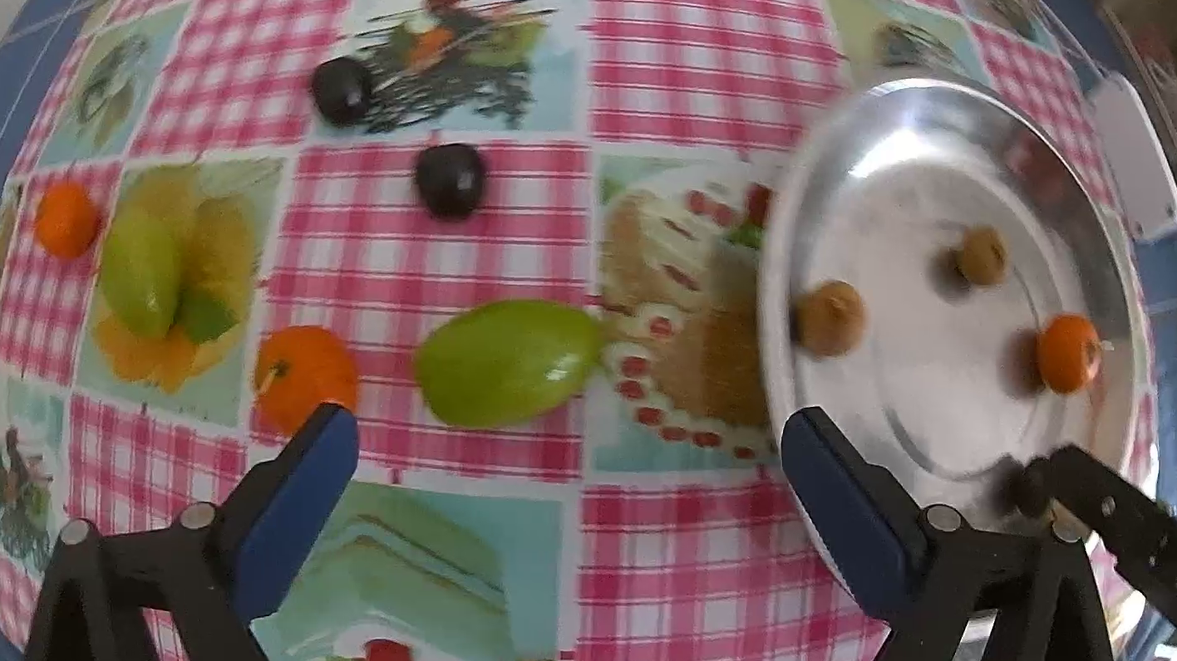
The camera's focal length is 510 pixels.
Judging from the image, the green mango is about 5.7 cm long.
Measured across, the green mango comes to 3.6 cm.
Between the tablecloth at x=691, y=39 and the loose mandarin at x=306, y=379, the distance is 20.8 cm.
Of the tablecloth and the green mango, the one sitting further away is the tablecloth.
